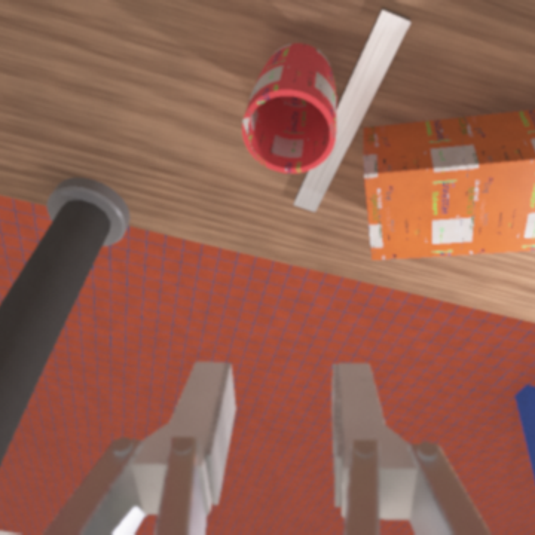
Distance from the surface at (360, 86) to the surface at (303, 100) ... 5.5 cm
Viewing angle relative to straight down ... 46 deg
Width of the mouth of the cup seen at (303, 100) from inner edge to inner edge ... 6.5 cm
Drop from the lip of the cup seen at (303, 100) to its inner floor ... 9.5 cm
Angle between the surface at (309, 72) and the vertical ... 2 deg
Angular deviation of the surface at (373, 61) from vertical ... 90 deg
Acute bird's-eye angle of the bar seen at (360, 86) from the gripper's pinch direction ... 69 deg
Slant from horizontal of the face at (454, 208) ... 0 deg
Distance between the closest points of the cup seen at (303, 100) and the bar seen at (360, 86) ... 1.2 cm
